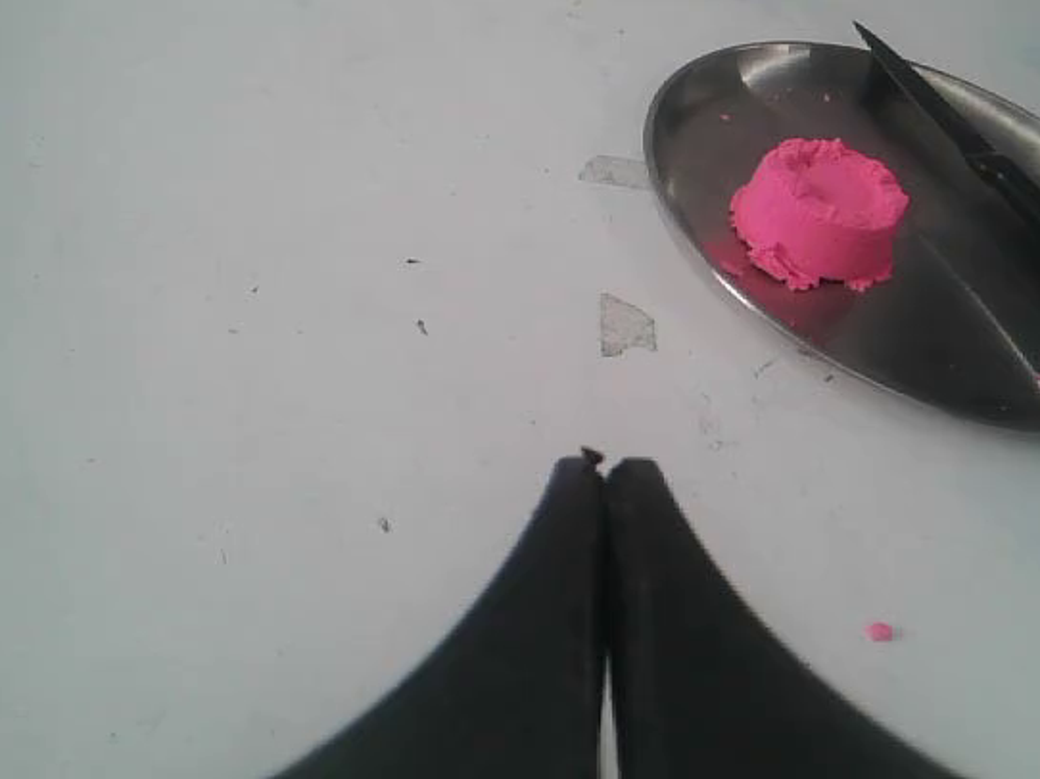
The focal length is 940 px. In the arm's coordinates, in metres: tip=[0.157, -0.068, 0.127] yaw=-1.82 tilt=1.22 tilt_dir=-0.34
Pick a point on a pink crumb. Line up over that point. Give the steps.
Pink crumb: at (875, 630)
Spot straight below the gripper: below the image
Gap right in the image: about 0.114 m
Gap up in the image: about 0.068 m
Image right, in the arm's axes = (cos(yaw), sin(yaw)) = (cos(-1.82), sin(-1.82)) = (-0.247, -0.969)
Image up, in the arm's axes = (-sin(yaw), cos(yaw)) = (0.969, -0.247)
Move = gap right * image right + gap up * image up = 0.114 * (-0.247, -0.969) + 0.068 * (0.969, -0.247) = (0.038, -0.127) m
New position = tip + move = (0.157, -0.068) + (0.038, -0.127) = (0.195, -0.195) m
Distance to move = sqrt(0.038^2 + (-0.127)^2) = 0.133 m
Already lined up (within 0.02 m)? 0.133 >= 0.02, so no
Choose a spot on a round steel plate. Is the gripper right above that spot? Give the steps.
Round steel plate: at (693, 89)
Spot straight below the gripper: below the image
Gap right in the image: about 0.076 m
Gap up in the image: about 0.333 m
Image right, in the arm's axes = (cos(yaw), sin(yaw)) = (cos(-1.82), sin(-1.82)) = (-0.247, -0.969)
Image up, in the arm's axes = (-sin(yaw), cos(yaw)) = (0.969, -0.247)
Move = gap right * image right + gap up * image up = 0.076 * (-0.247, -0.969) + 0.333 * (0.969, -0.247) = (0.304, -0.156) m
New position = tip + move = (0.157, -0.068) + (0.304, -0.156) = (0.461, -0.224) m
Distance to move = sqrt(0.304^2 + (-0.156)^2) = 0.342 m
Lined up (within 0.02 m)? 0.342 >= 0.02, so no
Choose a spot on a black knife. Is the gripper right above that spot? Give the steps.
Black knife: at (1012, 185)
Spot straight below the gripper: below the image
Gap right in the image: about 0.211 m
Gap up in the image: about 0.273 m
Image right, in the arm's axes = (cos(yaw), sin(yaw)) = (cos(-1.82), sin(-1.82)) = (-0.247, -0.969)
Image up, in the arm's axes = (-sin(yaw), cos(yaw)) = (0.969, -0.247)
Move = gap right * image right + gap up * image up = 0.211 * (-0.247, -0.969) + 0.273 * (0.969, -0.247) = (0.212, -0.272) m
New position = tip + move = (0.157, -0.068) + (0.212, -0.272) = (0.369, -0.340) m
Distance to move = sqrt(0.212^2 + (-0.272)^2) = 0.345 m
Lined up (within 0.02 m)? 0.345 >= 0.02, so no
